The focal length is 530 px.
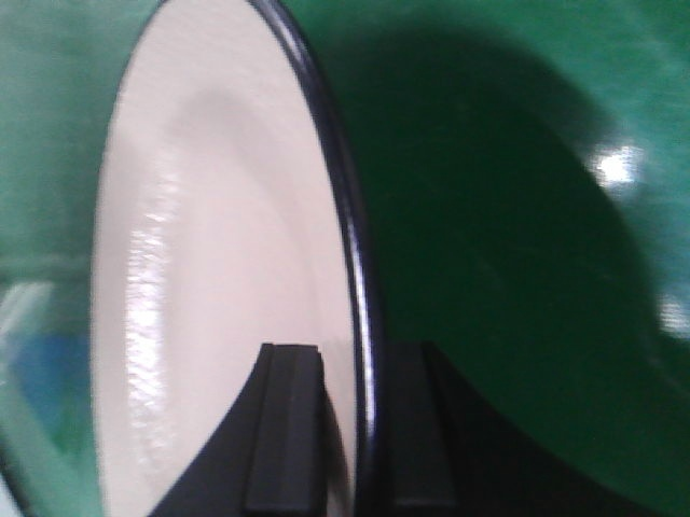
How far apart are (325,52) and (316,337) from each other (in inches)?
4.46

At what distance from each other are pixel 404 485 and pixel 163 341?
0.177 m

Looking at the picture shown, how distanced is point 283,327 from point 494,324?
0.202 ft

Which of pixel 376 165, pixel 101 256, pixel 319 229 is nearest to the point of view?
pixel 319 229

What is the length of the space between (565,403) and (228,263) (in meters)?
0.109

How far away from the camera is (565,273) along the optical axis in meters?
0.141

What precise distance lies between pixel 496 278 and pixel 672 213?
1.89 inches

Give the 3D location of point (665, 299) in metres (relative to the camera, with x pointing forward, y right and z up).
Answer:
(0.124, 0.074, -0.014)

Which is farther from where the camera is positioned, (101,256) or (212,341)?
(101,256)

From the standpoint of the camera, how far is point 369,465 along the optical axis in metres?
0.080

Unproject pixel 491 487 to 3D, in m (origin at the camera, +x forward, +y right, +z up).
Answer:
(0.063, 0.017, -0.029)

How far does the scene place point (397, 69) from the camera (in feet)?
0.573

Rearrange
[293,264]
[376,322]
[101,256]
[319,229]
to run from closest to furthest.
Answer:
1. [376,322]
2. [319,229]
3. [293,264]
4. [101,256]

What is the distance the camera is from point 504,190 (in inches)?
5.99

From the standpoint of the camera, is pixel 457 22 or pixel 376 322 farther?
pixel 457 22

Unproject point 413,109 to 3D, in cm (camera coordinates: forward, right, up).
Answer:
(17.1, 2.2, 4.2)

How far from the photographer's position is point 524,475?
0.065 meters

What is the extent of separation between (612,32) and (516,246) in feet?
0.190

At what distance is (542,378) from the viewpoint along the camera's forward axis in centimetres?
14.7

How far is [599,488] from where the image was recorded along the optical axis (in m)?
0.061

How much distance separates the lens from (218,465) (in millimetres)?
73

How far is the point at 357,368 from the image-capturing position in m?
0.091
